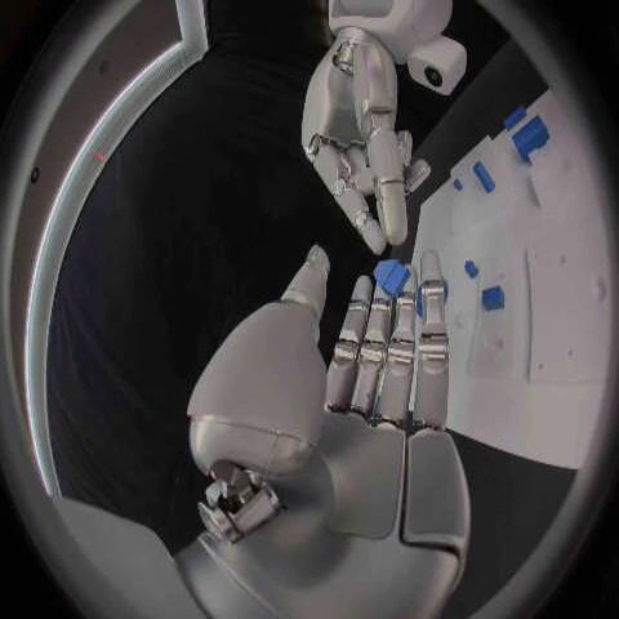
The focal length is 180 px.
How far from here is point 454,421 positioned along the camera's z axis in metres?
0.136

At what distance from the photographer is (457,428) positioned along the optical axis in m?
0.130

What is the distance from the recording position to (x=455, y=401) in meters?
0.144

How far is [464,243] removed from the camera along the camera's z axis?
194mm

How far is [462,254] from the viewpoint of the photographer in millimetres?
196

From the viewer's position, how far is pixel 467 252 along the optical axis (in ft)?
0.610
